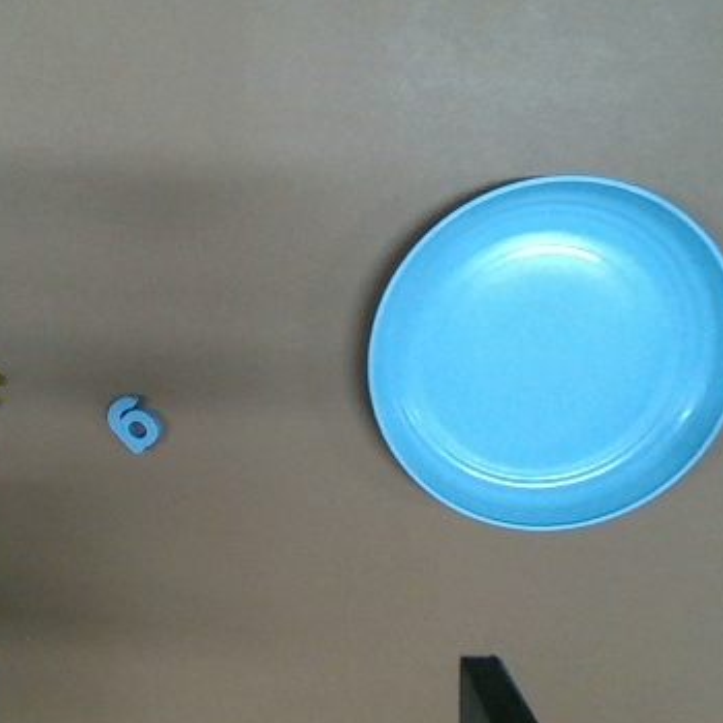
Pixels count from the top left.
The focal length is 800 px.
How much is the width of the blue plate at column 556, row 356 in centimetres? 19.6 cm
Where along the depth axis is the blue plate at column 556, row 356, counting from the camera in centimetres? 44.3 cm
